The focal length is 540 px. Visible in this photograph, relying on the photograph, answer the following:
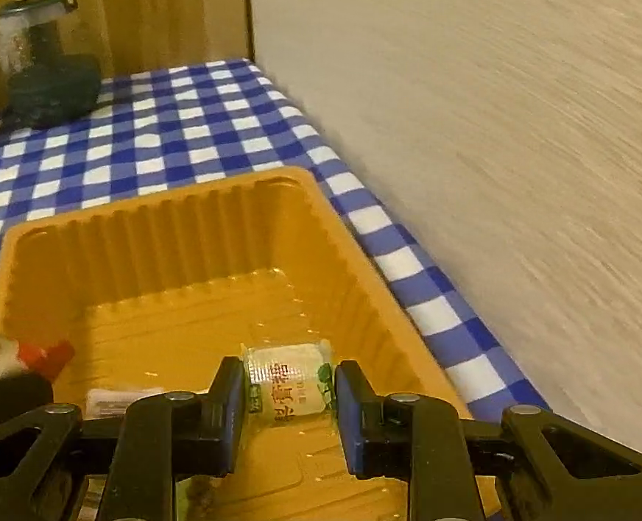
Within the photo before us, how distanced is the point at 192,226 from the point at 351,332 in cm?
14.1

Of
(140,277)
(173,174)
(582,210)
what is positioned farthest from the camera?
(173,174)

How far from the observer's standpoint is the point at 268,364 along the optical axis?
0.144m

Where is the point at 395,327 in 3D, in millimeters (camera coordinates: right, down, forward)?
(36, 32, 261)

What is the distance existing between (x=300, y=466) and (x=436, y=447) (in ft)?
0.697

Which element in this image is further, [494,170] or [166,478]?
[494,170]

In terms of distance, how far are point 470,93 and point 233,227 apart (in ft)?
0.597

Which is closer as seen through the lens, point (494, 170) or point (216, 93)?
point (494, 170)

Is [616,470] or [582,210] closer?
[616,470]

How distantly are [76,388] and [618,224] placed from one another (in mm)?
312

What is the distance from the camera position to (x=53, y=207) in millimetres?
478

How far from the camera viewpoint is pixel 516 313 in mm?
317

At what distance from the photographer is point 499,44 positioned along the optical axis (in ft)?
0.896

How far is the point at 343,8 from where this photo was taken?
451 millimetres

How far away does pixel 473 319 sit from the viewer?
35.3 cm

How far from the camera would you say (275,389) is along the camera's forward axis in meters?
0.139

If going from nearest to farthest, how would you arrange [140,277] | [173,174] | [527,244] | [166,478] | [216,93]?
[166,478] → [527,244] → [140,277] → [173,174] → [216,93]

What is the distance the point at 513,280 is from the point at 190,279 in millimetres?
218

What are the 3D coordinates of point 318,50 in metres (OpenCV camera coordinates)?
(-0.001, -0.214, 0.536)

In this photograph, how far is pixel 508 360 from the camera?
325 millimetres

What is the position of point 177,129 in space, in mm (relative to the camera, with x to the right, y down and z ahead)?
(-161, -147, 596)

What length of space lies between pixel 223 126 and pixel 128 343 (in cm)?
32.1

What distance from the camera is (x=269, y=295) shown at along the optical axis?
1.241 ft
